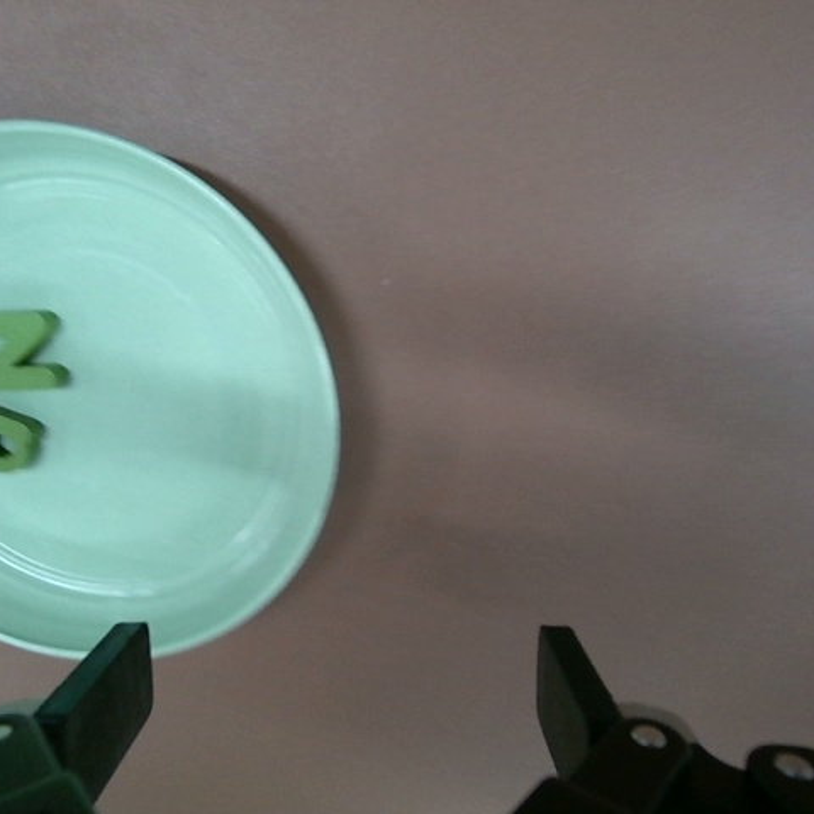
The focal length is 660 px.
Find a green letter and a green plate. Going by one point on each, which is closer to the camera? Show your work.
Green letter: pixel (24, 331), depth ≈ 24.1 cm
Green plate: pixel (167, 507), depth ≈ 26.6 cm
Compare the depths: 24.1 < 26.6
Answer: green letter
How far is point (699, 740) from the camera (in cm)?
29.2
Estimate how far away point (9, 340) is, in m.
0.242
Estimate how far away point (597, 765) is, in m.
0.097
